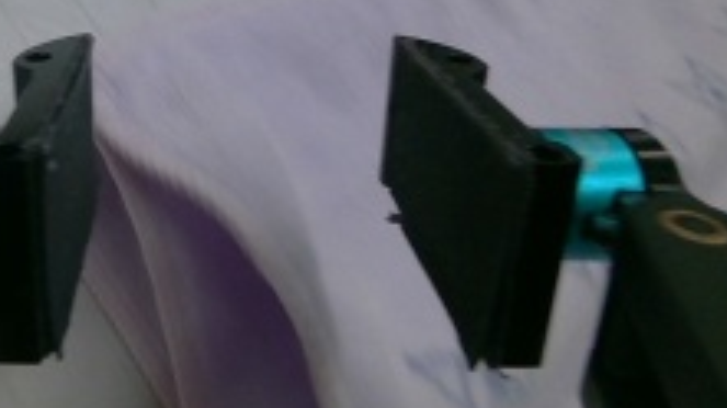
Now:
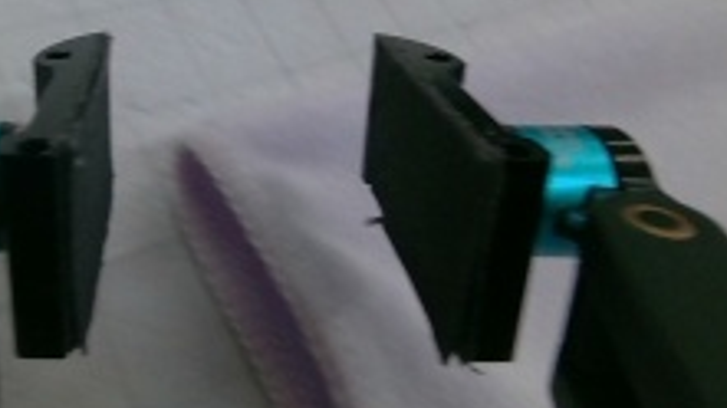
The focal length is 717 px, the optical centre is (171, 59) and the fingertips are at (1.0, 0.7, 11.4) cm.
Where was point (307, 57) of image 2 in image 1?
[126, 29]
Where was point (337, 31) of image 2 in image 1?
[154, 6]
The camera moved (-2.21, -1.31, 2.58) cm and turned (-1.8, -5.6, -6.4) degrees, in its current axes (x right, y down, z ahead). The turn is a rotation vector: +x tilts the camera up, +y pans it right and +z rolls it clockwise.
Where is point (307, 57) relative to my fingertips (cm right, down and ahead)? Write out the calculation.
In image 1: (126, 29)
Lens distortion: small
Corrected for the turn = (126, 29) rotated by (1.8, 5.6, 6.4) degrees = (201, 6)
Shift in x = 201 − 307 = -106 px
Pixels from centre = 201 − 171 = 30 px
Depth = (focal length × move right − pixels from centre × move ahead) / shift = (717 × (-2.21) − 30 × 2.58) / (-106) = (-1584.57 − 77.4) / (-106) = -1661.97 / (-106) = 15.7 cm
Right of the camera = (x − centre x) × depth / focal length = (307 − 171) × 15.7 / 717 = 3.0 cm
Down from the camera = (y − centre y) × depth / focal length = (57 − 59) × 15.7 / 717 = 0.0 cm
From the fingertips = (right, down, depth) − fingertips = (3.0, 0.0, 15.7) − (1.0, 0.7, 11.4) = (2.0, -0.7, 4.3) cm
Between the fingers? no
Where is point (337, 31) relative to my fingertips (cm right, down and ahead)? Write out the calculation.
In image 1: (154, 6)
Lens distortion: small
Corrected for the turn = (154, 6) rotated by (1.8, 5.6, 6.4) degrees = (231, -15)
Shift in x = 231 − 337 = -106 px
Pixels from centre = 231 − 171 = 60 px
Depth = (focal length × move right − pixels from centre × move ahead) / shift = (717 × (-2.21) − 60 × 2.58) / (-106) = (-1584.57 − 154.8) / (-106) = -1739.37 / (-106) = 16.4 cm
Right of the camera = (x − centre x) × depth / focal length = (337 − 171) × 16.4 / 717 = 3.8 cm
Down from the camera = (y − centre y) × depth / focal length = (31 − 59) × 16.4 / 717 = -0.6 cm
From the fingertips = (right, down, depth) − fingertips = (3.8, -0.6, 16.4) − (1.0, 0.7, 11.4) = (2.8, -1.3, 5.0) cm
Between the fingers? no
